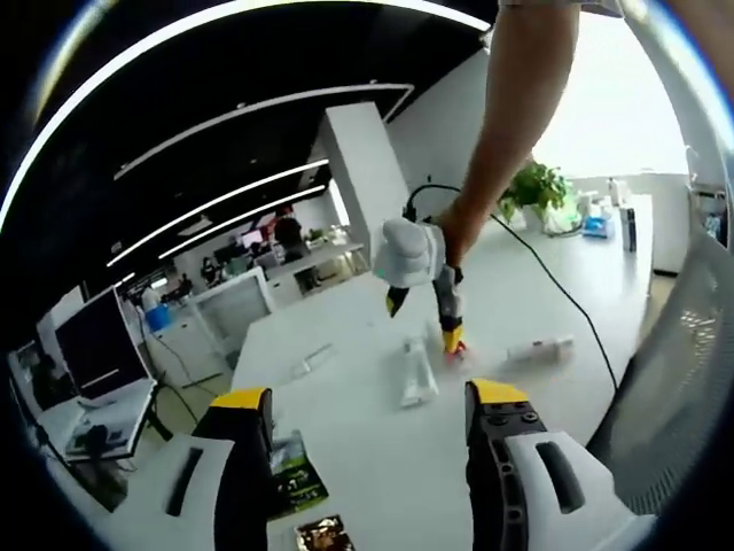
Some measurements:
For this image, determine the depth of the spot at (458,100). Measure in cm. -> 240.2
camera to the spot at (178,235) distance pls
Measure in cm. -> 436.2
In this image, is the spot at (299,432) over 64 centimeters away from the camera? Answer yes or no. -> no
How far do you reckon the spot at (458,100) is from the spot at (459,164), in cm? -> 91.8
